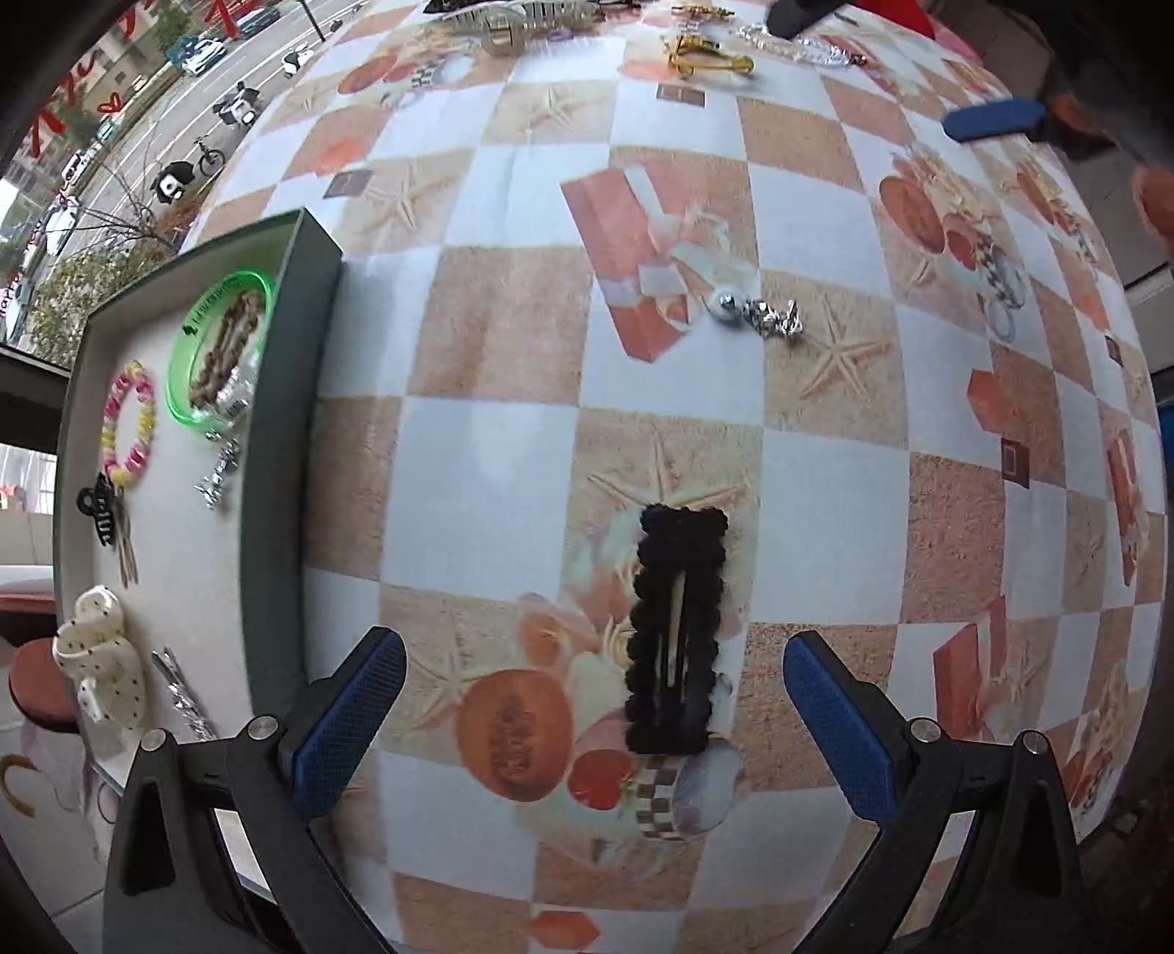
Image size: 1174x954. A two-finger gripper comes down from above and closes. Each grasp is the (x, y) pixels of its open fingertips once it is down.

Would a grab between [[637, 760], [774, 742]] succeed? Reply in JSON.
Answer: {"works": false, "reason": "slips"}

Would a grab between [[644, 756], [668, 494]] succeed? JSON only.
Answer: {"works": true}

